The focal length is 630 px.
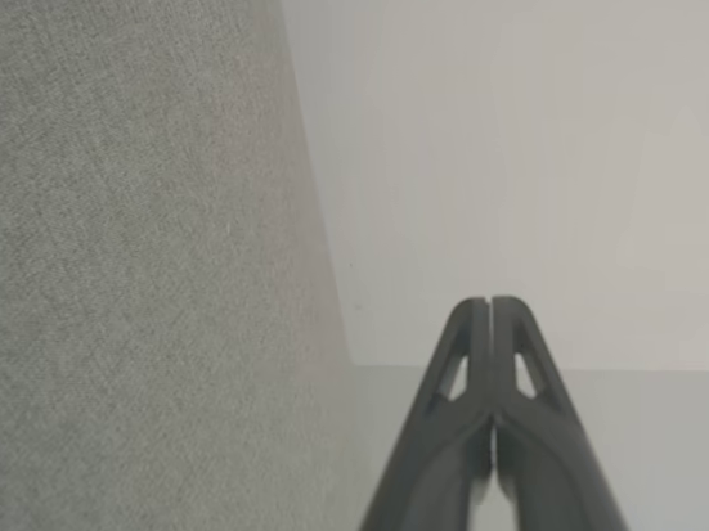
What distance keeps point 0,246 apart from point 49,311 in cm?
2.6

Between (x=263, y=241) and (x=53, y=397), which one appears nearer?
(x=53, y=397)

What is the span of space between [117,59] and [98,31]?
1.2 centimetres

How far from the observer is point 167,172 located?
252 millimetres

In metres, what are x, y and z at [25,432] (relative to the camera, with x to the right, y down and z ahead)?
(-0.087, 0.045, 0.196)

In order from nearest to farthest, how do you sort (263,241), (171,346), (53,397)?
(53,397)
(171,346)
(263,241)

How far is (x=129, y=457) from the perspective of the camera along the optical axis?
0.239m

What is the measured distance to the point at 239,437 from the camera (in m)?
0.320

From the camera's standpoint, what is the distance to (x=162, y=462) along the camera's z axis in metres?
0.259

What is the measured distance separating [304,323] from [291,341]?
26mm

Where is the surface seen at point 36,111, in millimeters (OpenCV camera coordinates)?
(-86, -43, 193)

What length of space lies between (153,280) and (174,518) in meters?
0.094

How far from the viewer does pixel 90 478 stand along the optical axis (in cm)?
22.3

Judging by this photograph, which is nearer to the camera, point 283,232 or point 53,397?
point 53,397

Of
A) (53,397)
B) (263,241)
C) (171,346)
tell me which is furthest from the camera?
(263,241)

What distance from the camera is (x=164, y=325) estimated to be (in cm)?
25.5

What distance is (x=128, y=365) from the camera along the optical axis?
235 millimetres

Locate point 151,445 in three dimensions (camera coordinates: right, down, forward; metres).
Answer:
(-0.070, 0.064, 0.251)

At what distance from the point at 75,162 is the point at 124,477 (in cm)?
10.7

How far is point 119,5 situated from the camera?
22.3 cm

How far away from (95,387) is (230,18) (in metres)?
0.174

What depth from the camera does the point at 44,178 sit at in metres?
0.196

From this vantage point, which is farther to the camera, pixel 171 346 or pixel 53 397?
pixel 171 346
